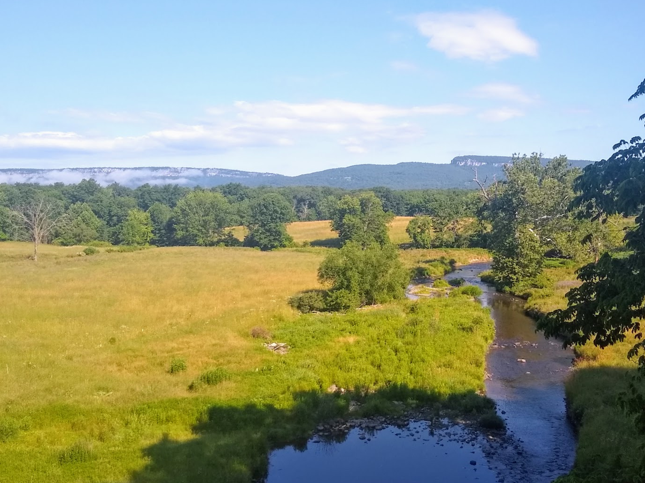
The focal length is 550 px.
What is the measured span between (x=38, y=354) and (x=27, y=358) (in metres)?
0.96

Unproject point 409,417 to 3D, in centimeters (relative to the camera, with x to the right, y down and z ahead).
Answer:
(368, 749, 2320)

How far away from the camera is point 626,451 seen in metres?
16.5

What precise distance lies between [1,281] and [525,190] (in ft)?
186

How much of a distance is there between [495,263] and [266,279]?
2416 cm

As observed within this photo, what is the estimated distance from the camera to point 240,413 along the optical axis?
853 inches

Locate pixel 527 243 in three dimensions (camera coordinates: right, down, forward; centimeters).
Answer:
(2034, 21, 5519)

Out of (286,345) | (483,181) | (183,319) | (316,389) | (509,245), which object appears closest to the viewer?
(316,389)

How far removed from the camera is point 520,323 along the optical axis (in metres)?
40.4

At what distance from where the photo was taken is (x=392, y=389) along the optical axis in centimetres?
2528

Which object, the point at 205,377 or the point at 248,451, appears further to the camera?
the point at 205,377

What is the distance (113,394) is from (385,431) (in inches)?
451

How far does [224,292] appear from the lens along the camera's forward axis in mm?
51978

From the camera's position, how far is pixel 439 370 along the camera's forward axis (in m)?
27.7

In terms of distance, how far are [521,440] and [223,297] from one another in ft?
108

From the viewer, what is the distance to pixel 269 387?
24.6 meters

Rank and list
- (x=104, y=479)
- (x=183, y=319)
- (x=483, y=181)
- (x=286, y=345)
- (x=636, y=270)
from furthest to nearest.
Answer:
(x=483, y=181)
(x=183, y=319)
(x=286, y=345)
(x=104, y=479)
(x=636, y=270)

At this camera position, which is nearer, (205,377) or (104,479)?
(104,479)

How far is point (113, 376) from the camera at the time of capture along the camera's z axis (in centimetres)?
2574

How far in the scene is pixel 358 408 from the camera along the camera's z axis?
23.6m

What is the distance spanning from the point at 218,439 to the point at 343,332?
636 inches

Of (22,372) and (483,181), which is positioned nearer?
(22,372)

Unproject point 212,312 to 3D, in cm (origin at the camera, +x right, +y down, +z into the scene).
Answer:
(-852, 550, 4255)
